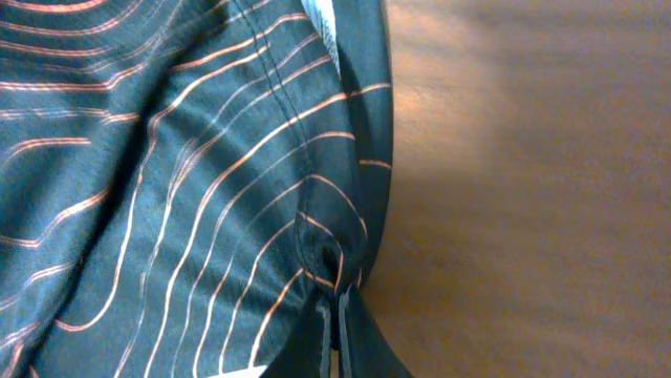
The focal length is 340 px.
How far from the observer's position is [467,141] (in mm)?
93

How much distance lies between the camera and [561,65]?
0.091 meters

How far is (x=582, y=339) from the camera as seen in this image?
8.3 centimetres

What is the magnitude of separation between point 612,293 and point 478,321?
3.2 centimetres

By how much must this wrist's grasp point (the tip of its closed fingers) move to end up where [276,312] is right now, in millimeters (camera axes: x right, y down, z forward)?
(-17, 3, 9)

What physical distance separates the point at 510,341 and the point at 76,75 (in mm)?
185

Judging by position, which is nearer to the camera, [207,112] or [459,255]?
[459,255]

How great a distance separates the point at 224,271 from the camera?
0.111 m

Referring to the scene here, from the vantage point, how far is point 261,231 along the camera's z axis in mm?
108

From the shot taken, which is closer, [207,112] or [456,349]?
[456,349]

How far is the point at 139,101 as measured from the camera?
12.9 centimetres

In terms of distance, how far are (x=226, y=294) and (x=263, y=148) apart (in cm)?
4.9

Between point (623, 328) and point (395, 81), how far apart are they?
0.279ft

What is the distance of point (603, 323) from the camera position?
0.082m

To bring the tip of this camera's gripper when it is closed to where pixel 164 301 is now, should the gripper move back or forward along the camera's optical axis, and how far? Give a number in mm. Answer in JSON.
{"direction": "forward", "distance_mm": 25}

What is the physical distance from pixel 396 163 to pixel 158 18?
107mm

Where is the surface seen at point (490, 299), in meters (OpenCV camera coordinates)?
(0.041, 0.029, 0.088)

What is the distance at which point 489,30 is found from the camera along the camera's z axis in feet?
0.315

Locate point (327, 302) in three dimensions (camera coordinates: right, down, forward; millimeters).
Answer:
(-1, 28, 83)

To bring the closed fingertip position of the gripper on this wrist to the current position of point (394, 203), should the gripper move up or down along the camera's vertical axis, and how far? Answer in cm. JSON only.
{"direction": "up", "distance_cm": 3.0}

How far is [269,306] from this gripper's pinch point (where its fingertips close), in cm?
2.1

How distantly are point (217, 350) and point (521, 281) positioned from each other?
0.305 ft

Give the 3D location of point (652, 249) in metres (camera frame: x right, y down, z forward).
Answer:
(0.077, 0.015, 0.082)

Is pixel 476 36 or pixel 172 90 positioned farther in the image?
pixel 172 90

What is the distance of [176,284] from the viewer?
118 mm
